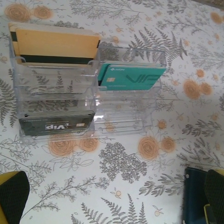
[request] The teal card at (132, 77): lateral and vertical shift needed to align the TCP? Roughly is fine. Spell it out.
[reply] twenty-five millimetres to the right / five millimetres up
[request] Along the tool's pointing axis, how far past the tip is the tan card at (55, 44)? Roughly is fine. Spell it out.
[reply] one hundred forty-four millimetres
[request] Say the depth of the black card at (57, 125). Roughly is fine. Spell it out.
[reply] two hundred forty-nine millimetres
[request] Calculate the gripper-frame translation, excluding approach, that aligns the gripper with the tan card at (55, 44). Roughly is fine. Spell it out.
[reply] sixty-six millimetres to the left / fifty-two millimetres up
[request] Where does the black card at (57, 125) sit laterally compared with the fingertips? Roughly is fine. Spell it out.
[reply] seventy-eight millimetres to the left
